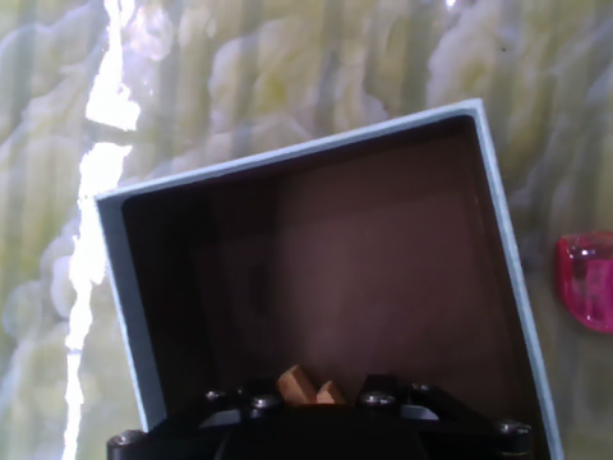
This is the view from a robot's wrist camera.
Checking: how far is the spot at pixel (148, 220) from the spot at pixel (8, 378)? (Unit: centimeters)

I get 15.0 centimetres.

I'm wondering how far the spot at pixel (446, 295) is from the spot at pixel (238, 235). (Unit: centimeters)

Close to 10.3 centimetres.

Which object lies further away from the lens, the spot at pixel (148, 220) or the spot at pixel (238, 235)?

That's the spot at pixel (238, 235).

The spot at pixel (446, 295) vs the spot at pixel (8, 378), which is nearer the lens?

I'd say the spot at pixel (446, 295).

